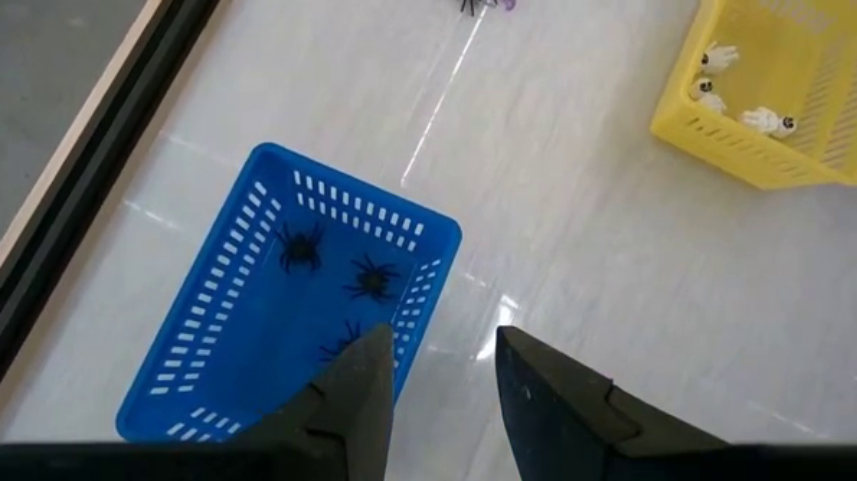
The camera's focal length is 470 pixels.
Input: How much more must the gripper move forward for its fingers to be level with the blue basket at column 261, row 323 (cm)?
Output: 14.6 centimeters
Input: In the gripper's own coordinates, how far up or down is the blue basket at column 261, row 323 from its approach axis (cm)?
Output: down 7.0 centimeters
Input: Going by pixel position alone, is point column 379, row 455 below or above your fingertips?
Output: below
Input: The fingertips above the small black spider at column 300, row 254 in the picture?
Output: no
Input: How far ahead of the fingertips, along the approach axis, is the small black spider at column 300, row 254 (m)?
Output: 0.167 meters
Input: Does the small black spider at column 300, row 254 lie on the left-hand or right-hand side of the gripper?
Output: left
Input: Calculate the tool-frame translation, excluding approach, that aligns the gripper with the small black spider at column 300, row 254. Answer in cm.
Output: left 7.3 centimeters and down 3.4 centimeters
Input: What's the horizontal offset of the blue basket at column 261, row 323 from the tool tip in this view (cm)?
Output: left 9.4 centimeters
